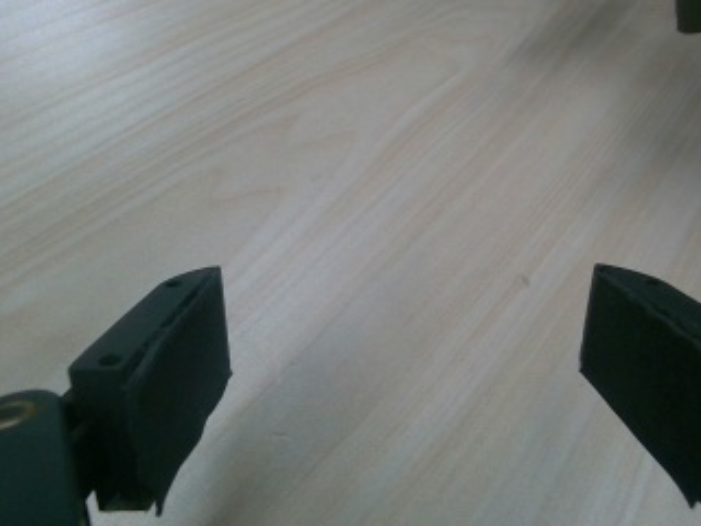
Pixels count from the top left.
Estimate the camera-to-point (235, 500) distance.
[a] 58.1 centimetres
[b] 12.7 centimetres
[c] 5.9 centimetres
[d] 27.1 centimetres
[b]
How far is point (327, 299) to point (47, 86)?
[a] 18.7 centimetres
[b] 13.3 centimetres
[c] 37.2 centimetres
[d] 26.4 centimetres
[b]
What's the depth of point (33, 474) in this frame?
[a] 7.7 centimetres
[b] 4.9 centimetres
[b]
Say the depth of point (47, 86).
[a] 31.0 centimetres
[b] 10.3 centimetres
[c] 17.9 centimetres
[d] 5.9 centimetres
[c]
